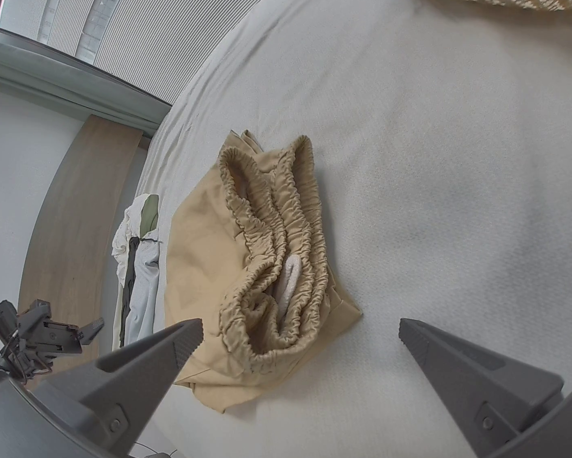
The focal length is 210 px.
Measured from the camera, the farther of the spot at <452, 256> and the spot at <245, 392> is the spot at <245, 392>.
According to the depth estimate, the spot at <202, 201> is 22.1 cm from the camera.
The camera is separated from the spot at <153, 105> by 107.5 cm.
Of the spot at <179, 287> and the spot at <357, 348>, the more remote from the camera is the spot at <179, 287>.
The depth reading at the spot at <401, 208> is 10.9 cm.
